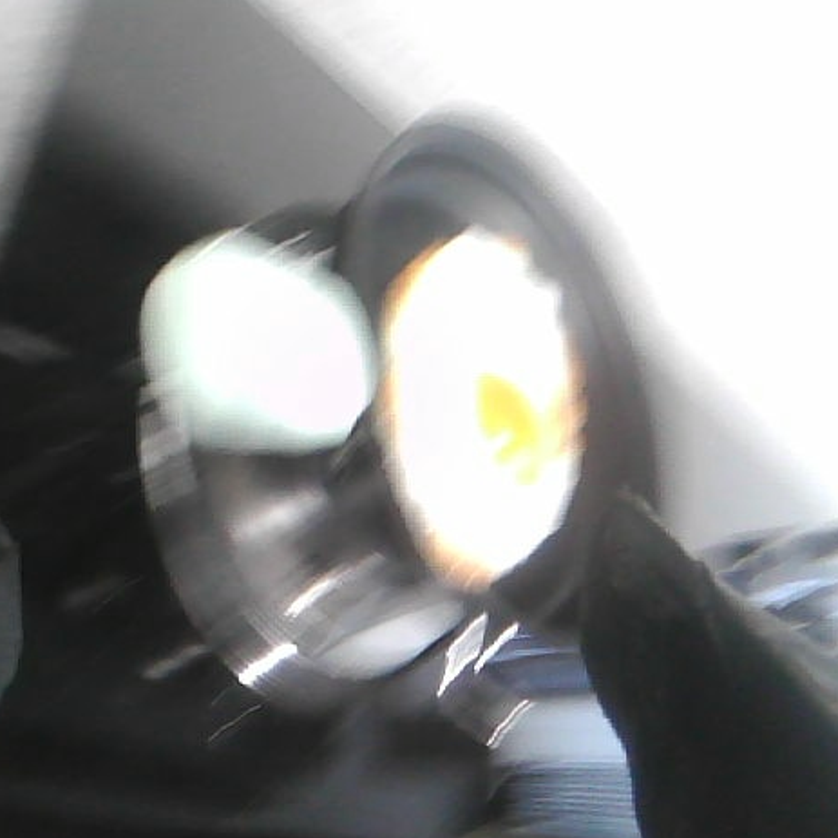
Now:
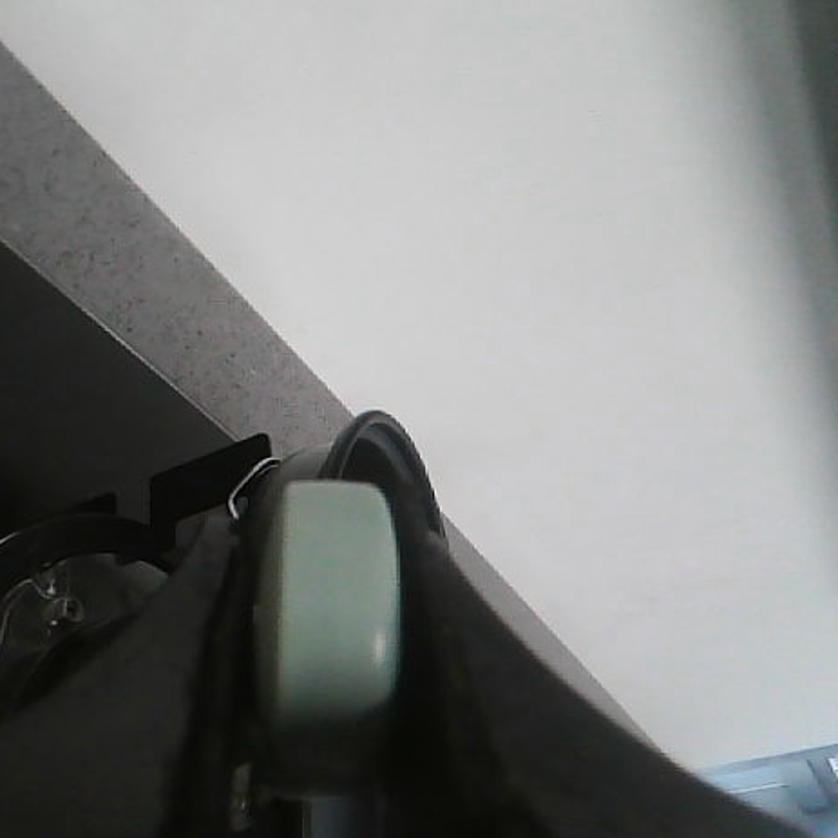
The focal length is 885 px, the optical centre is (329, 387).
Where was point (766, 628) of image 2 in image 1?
out of view
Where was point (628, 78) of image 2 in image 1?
out of view
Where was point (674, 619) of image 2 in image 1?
out of view
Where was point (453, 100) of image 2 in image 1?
out of view
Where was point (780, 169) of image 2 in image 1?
out of view
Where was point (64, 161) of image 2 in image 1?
out of view
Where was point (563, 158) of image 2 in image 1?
out of view
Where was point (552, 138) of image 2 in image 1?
out of view
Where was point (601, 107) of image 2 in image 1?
out of view
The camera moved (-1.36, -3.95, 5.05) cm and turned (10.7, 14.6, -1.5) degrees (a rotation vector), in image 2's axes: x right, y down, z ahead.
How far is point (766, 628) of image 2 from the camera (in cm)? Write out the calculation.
In image 1: out of view, so can't triangulate
Depth: about 81.1 cm
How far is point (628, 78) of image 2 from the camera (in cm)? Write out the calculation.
In image 1: out of view, so can't triangulate
Depth: about 38.3 cm
